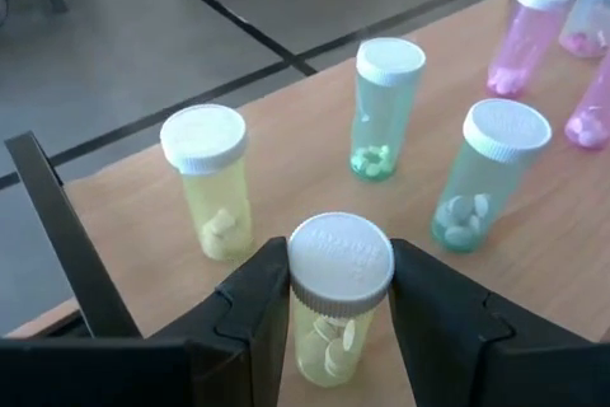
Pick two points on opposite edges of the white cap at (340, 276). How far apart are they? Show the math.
Physical span ≈ 2.6 cm
Endpoints: (340, 213), (340, 317)
Apparent span = 317 − 213 = 104 px
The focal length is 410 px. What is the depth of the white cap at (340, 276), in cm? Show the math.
Depth = focal length × physical span ÷ apparent span = 410 × 2.6 ÷ 104 = 10.2 cm
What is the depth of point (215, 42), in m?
2.198
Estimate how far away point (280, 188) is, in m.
0.200
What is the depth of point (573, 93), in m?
0.253
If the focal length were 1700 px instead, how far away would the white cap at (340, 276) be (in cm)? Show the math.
Depth = focal length × physical span ÷ apparent span = 1700 × 2.6 ÷ 104 = 42.5 cm
